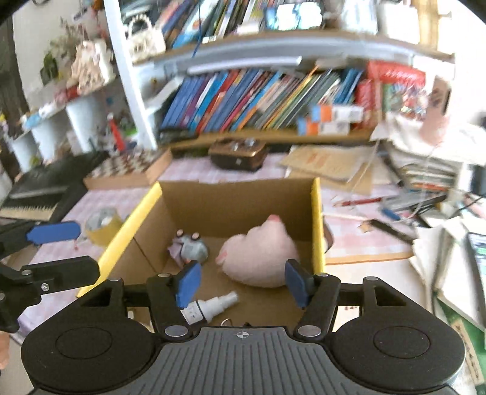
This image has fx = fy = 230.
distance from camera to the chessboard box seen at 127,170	56.8 cm
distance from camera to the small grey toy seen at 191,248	32.1 cm
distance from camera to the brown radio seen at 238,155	51.3 cm
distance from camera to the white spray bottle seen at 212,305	25.5 cm
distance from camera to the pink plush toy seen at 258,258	25.8 cm
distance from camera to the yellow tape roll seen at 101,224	42.7 cm
